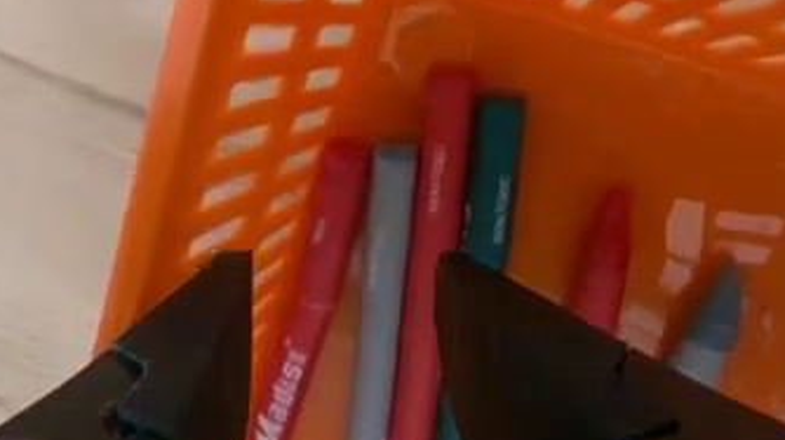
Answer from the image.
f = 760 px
Q: Which way to the dark green crayon near (504, 109) from the tool tip, left or right?
A: right
Q: Estimate the left/right move needed to align the gripper with the orange bin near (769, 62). (Unit: centimetres)
A: right 6.1 centimeters
Q: What 3D move, in the hand's own frame, puts the fingertips on the grey crayon near (393, 170) in centimetres?
A: right 0.9 centimeters, up 0.7 centimeters, forward 2.6 centimeters
Q: From the tips of the fingers, how far forward along the approach axis is the orange bin in centimetres?
A: 1.3 centimeters
Q: Tell me how much farther the gripper must advance to line up with the dark green crayon near (504, 109). (Unit: centimetres)
A: 2.3 centimeters
